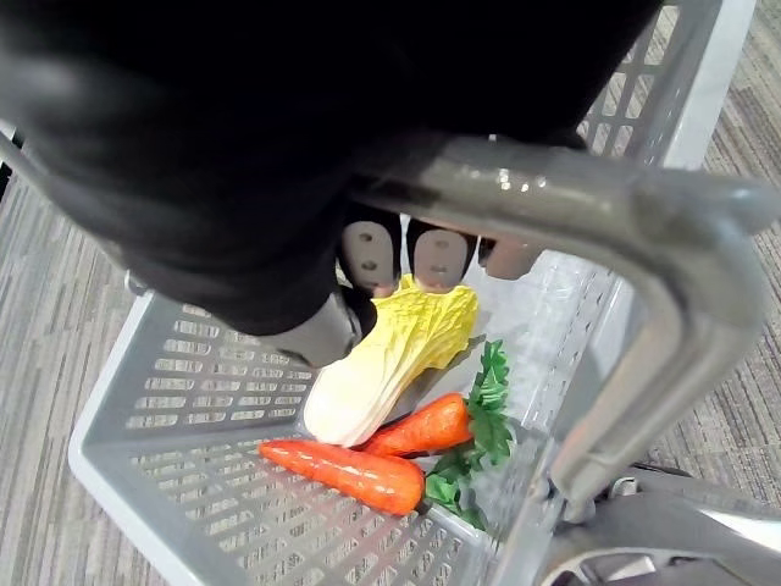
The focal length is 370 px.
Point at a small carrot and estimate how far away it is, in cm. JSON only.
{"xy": [361, 473], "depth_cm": 29.3}
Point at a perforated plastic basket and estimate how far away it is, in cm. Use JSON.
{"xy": [188, 396], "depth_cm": 29.0}
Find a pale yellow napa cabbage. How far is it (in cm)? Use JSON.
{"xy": [421, 330], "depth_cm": 30.5}
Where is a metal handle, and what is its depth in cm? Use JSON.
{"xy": [671, 231], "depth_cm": 4.8}
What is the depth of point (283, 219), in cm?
6.1
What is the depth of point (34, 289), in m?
0.996
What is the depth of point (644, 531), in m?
0.188
